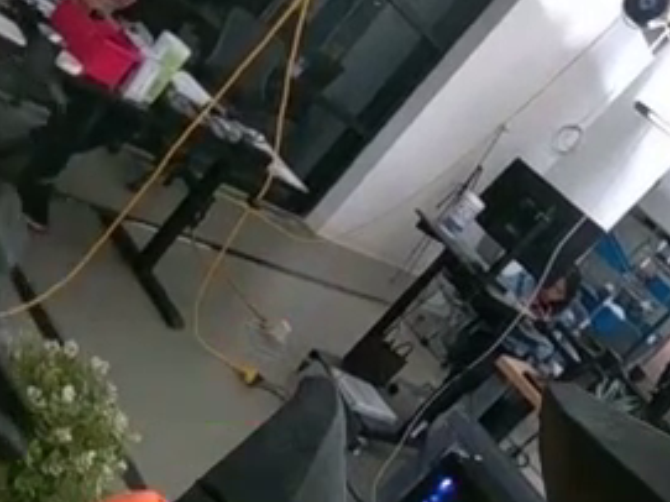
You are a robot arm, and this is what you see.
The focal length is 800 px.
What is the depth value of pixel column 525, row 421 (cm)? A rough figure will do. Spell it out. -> Three hundred forty-three centimetres.
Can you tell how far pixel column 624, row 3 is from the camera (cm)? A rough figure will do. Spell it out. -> Five hundred twenty-four centimetres.
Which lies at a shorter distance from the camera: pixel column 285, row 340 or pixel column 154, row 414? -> Pixel column 154, row 414.
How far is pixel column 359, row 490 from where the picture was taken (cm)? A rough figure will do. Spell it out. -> Three hundred twenty-seven centimetres.
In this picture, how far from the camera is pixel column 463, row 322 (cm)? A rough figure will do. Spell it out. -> Three hundred fifty-six centimetres.
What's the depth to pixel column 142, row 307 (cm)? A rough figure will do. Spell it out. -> Three hundred twenty-seven centimetres.
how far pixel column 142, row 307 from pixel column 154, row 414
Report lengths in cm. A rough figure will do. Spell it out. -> Sixty-five centimetres.
